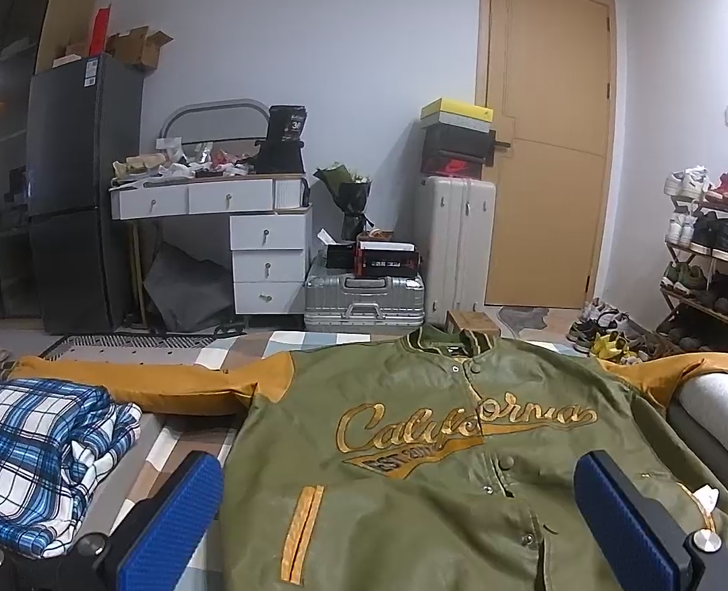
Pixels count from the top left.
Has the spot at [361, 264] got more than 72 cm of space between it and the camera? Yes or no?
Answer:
Yes
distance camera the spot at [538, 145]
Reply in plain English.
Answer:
Approximately 198 cm.
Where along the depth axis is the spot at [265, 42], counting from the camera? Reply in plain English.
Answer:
That's 177 cm.
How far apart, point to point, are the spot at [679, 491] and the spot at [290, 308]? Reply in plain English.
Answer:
Straight line: 164 cm.
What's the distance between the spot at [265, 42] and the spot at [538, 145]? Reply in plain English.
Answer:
About 149 cm apart.
